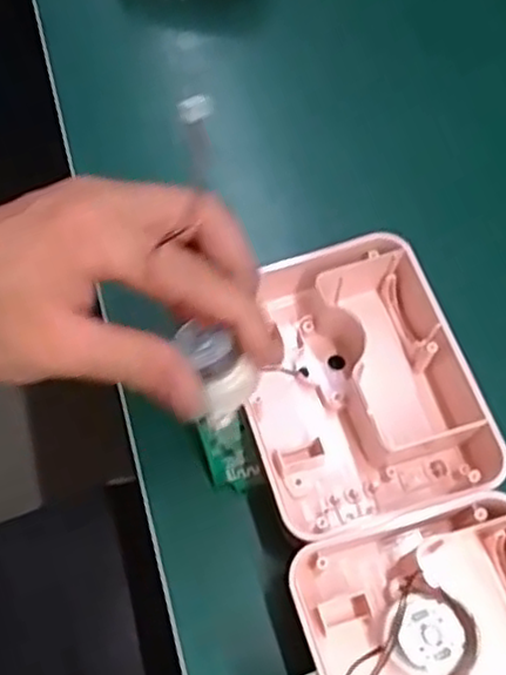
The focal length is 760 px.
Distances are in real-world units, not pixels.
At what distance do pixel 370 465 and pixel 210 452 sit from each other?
0.244ft

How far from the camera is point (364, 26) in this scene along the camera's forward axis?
0.55 m

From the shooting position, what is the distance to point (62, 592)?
1.374ft

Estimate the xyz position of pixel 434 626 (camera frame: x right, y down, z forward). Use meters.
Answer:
(0.069, 0.111, 0.306)

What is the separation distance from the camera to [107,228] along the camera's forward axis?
0.875 feet

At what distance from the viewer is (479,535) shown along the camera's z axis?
1.142 ft

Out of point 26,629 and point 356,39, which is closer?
point 26,629

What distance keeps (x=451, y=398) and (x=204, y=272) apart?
158 millimetres

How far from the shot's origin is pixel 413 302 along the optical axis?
0.39m

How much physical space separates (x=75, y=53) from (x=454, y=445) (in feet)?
1.60

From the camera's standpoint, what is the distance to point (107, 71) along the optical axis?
67.0cm

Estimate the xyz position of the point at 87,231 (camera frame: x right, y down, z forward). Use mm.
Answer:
(-59, -37, 264)

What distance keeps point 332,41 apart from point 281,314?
0.837 feet

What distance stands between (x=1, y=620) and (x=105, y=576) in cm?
6.0

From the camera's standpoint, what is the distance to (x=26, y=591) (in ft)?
1.36

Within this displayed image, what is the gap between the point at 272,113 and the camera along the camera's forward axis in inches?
22.65

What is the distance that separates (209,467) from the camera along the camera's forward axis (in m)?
0.36

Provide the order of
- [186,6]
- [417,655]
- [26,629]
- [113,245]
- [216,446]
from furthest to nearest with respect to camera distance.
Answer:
[186,6] → [26,629] → [216,446] → [417,655] → [113,245]

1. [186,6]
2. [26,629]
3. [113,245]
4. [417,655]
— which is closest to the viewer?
[113,245]

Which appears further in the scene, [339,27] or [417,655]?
[339,27]

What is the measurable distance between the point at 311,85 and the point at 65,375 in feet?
1.19

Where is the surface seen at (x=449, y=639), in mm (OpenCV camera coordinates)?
(74, 115, 304)

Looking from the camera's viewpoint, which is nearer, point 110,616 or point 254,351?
point 254,351
